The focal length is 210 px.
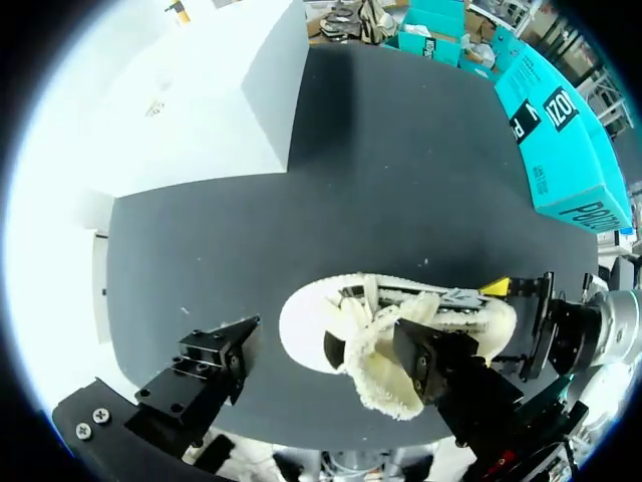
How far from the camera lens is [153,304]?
233 millimetres

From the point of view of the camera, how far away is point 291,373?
0.712ft

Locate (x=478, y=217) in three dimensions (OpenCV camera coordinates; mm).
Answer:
(198, -38, 223)

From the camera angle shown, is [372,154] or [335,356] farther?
[372,154]

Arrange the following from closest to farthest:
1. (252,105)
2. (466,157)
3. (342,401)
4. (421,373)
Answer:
(421,373)
(252,105)
(342,401)
(466,157)

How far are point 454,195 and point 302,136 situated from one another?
0.208 metres

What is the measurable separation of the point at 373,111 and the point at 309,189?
14.5 centimetres

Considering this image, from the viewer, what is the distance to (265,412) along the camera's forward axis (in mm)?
213

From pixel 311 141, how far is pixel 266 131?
0.098m

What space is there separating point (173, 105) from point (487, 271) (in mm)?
366

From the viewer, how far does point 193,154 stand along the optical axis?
17.1 centimetres

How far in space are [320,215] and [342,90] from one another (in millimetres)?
196

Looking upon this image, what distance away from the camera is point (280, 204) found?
23.6 centimetres

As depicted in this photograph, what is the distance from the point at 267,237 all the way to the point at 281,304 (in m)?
0.077

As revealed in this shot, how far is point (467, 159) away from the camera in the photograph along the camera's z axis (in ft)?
0.758

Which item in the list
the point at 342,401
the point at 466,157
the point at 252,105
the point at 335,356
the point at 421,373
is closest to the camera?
the point at 421,373

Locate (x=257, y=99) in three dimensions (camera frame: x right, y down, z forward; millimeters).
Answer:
(-52, -110, 125)

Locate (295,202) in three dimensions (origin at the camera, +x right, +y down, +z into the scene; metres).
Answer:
(-0.036, -0.050, 0.236)

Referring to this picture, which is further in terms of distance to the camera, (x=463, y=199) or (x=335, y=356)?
(x=463, y=199)

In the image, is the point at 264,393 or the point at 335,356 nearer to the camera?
the point at 335,356

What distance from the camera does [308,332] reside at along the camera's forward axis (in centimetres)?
17.5

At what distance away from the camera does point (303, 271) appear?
22.8 cm

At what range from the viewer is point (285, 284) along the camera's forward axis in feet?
0.746
